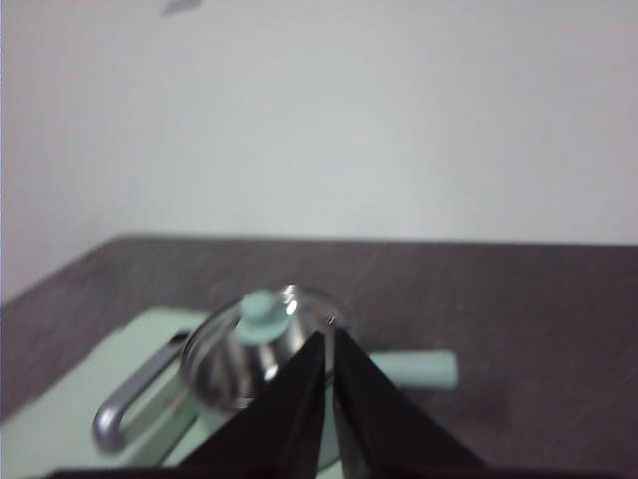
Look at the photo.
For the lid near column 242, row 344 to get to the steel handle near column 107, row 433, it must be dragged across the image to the left.
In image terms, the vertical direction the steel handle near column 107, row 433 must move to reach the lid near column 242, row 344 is up.
